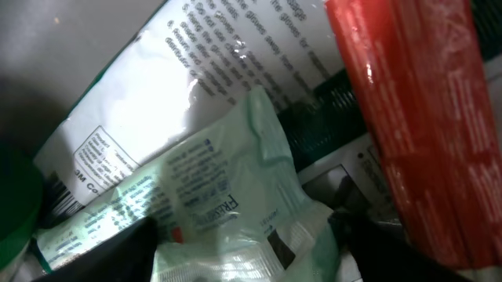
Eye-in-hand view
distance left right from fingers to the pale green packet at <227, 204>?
7 mm to the left
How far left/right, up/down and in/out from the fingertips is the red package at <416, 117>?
42 mm to the right, 50 mm up, 11 mm back
